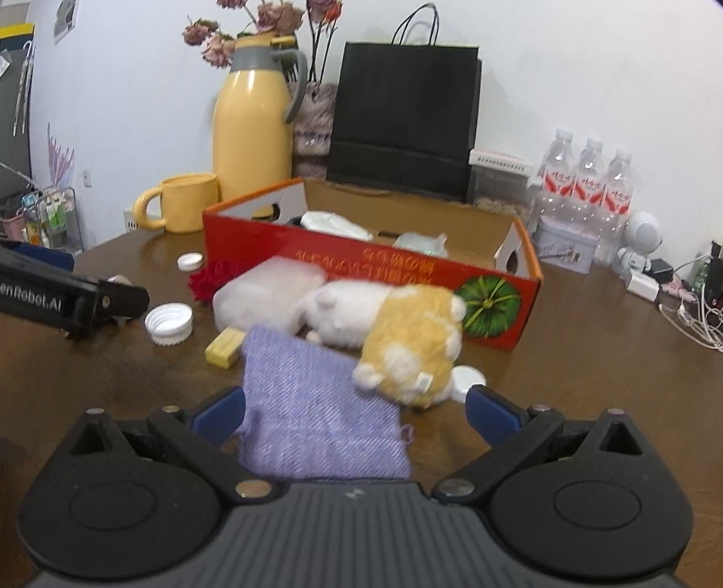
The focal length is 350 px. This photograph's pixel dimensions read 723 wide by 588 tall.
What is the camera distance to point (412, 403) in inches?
7.38

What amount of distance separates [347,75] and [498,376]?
55.8cm

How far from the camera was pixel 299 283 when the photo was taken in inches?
10.81

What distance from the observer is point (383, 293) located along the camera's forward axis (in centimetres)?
24.9

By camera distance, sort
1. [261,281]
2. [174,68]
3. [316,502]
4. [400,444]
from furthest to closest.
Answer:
1. [174,68]
2. [261,281]
3. [400,444]
4. [316,502]

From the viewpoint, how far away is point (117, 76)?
2.843ft

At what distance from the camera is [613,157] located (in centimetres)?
48.7

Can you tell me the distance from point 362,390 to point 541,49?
670mm

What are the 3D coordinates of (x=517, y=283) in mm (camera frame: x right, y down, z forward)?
(122, -9, 251)

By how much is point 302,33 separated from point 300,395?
76.2cm

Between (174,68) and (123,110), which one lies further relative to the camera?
(123,110)

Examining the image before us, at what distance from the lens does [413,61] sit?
1.594 feet

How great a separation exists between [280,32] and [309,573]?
66.4 centimetres

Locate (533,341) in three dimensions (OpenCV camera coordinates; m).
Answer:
(0.165, 0.044, 0.300)

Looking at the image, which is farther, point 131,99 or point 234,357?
point 131,99

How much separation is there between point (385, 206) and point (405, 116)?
18.2cm

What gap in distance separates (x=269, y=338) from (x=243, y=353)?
0.143ft

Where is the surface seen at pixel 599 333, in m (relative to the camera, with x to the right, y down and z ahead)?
(0.272, 0.043, 0.325)

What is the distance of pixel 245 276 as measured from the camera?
0.271m

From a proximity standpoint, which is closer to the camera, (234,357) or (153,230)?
(234,357)

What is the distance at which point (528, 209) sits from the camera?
0.507 meters

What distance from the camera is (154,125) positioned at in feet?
2.911

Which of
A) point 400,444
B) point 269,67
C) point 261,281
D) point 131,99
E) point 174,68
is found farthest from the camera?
point 131,99
